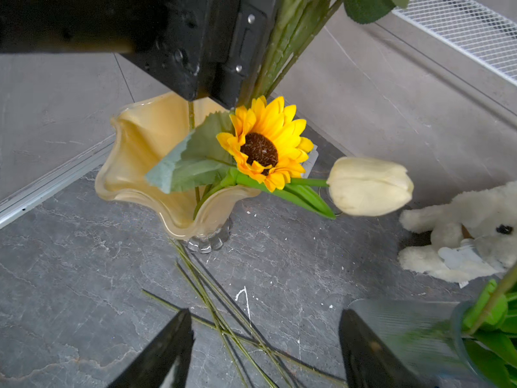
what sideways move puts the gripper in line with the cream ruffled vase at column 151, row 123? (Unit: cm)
11.4 centimeters to the left
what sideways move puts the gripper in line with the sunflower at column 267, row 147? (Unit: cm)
0.3 centimeters to the left
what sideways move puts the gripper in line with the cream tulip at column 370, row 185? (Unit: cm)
5.5 centimeters to the right
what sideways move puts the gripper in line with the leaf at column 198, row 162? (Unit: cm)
5.5 centimeters to the left
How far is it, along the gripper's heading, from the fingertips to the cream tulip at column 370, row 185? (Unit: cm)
4.7 centimeters
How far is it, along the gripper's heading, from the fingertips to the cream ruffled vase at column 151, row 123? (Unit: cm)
14.8 centimeters
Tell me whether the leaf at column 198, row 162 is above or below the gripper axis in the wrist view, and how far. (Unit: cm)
3.5 centimeters up
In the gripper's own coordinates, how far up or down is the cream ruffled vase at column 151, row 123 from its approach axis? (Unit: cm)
5.2 centimeters up
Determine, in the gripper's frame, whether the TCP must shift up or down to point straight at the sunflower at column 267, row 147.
up
